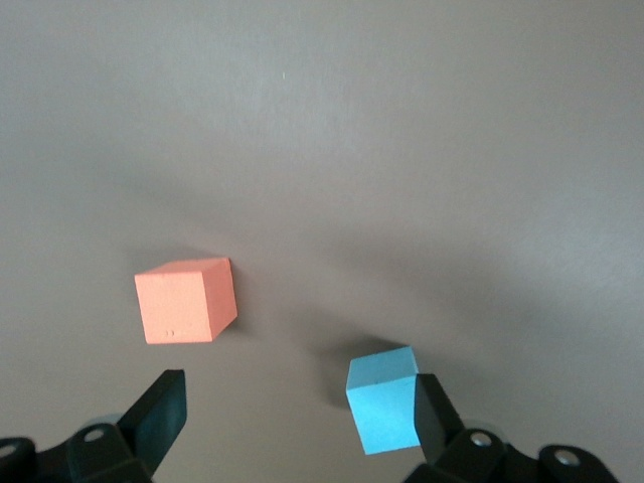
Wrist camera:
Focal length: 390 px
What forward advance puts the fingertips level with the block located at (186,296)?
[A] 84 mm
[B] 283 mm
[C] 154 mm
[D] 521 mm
C
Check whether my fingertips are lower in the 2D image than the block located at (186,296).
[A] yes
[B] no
A
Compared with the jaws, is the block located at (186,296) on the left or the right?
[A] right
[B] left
B
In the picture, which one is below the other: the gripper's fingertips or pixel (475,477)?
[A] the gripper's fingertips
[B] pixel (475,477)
B
